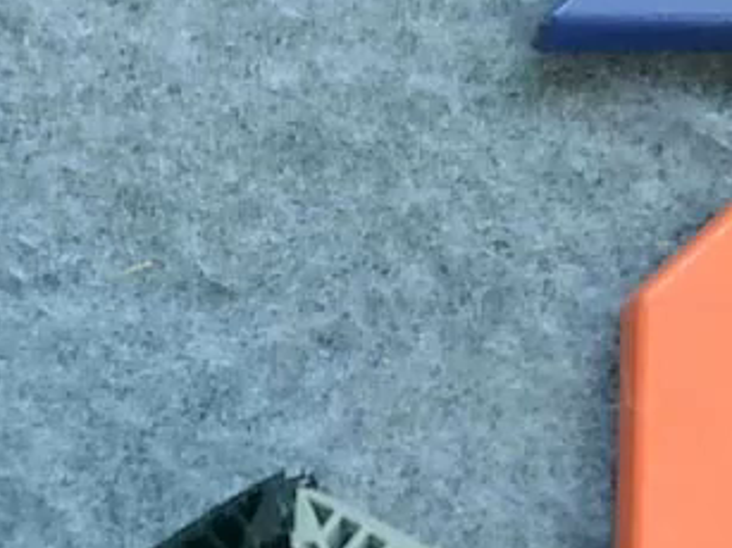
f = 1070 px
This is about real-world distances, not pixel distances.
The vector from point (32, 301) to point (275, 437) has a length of 3.5 centimeters.
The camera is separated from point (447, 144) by 14.0 centimeters.
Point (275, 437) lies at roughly 13.4 centimeters from the camera.
